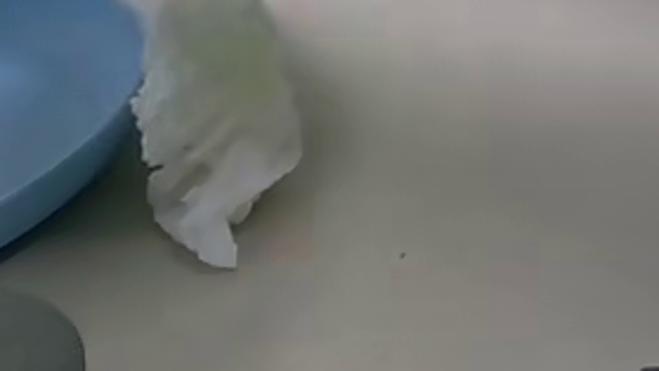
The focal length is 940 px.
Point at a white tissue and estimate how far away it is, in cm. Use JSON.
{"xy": [220, 126], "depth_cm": 27.1}
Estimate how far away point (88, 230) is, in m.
0.267
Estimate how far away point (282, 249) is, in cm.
24.9
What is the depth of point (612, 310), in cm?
21.5
